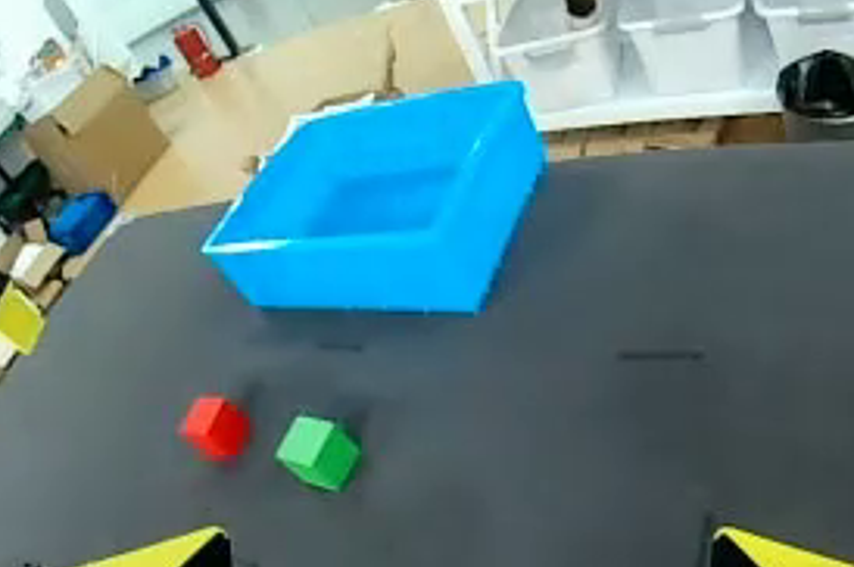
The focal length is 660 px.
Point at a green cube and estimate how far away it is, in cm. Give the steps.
Position in the image: (319, 447)
Endpoints: (287, 436), (354, 470)
Size in the image = √((354 - 287)² + (470 - 436)²) = 75 px
Actual size ≈ 4.3 cm
Distance = focal length · actual size / size in the image = 660 · 4.3 / 75 = 37.8 cm
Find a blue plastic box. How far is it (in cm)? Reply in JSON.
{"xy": [388, 207], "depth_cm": 54.4}
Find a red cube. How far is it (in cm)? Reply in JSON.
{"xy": [213, 425], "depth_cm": 40.2}
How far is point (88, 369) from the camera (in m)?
0.574
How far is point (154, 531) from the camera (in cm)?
39.2
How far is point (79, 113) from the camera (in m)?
2.865
